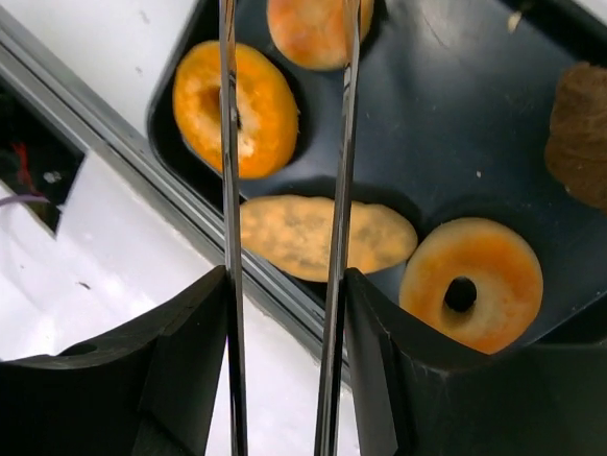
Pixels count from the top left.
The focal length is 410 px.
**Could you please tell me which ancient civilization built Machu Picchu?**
The Inca

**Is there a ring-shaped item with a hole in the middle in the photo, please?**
Yes, there is

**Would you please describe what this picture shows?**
A black gripper with two long metal prongs is held over a dark tray of bread-like items, some ring-shaped and one long and tapered, with a white surface beside it.

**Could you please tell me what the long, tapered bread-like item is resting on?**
A dark tray

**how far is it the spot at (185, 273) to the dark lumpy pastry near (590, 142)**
roughly 0.319 m

